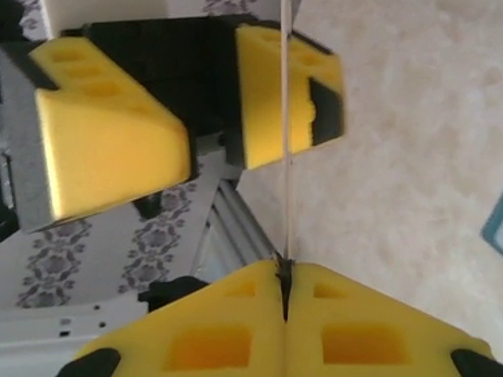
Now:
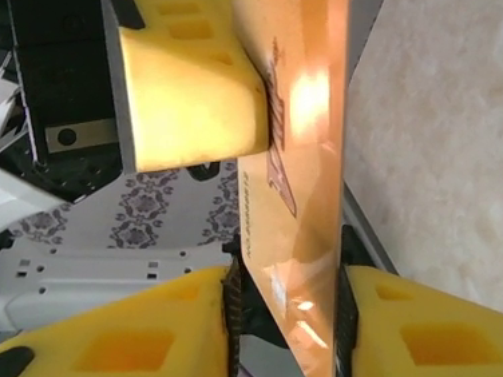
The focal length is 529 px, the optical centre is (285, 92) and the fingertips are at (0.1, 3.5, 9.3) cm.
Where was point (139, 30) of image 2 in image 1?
[56, 91]
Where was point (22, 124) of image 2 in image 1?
out of view
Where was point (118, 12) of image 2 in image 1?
[30, 76]
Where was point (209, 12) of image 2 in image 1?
[111, 73]
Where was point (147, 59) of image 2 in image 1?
[68, 115]
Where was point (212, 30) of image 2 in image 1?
[119, 87]
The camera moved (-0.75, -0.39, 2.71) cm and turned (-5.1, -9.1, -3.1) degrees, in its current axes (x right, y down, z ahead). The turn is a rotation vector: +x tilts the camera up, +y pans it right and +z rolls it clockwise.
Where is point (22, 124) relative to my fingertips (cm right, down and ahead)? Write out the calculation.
Same point in image 1: out of view, so can't triangulate
Depth ≈ 29.3 cm
Right of the camera = (x − centre x) × depth / focal length = (22 − 285) × 29.3 / 529 = -14.6 cm
Down from the camera = (y − centre y) × depth / focal length = (124 − 92) × 29.3 / 529 = 1.8 cm
From the fingertips = (right, down, depth) − fingertips = (-14.6, 1.8, 29.3) − (0.1, 3.5, 9.3) = (-14.7, -1.7, 20.0) cm
If I closed now, would that point be between the fingertips? no
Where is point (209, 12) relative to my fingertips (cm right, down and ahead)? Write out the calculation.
Same point in image 1: (111, 73)
Lens distortion: small
With the camera's turn undone = (111, 73) rotated by (5.1, 9.1, 3.1) degrees = (202, 20)
Parallax in y = 20 − 12 = 8 px, too small to triangulate
Depth ≈ 12.9 cm
Right of the camera = (x − centre x) × depth / focal length = (209 − 285) × 12.9 / 529 = -1.9 cm
Down from the camera = (y − centre y) × depth / focal length = (12 − 92) × 12.9 / 529 = -2.0 cm
From the fingertips = (right, down, depth) − fingertips = (-1.9, -2.0, 12.9) − (0.1, 3.5, 9.3) = (-2.0, -5.5, 3.6) cm
If I closed now, would that point be between the fingertips? no
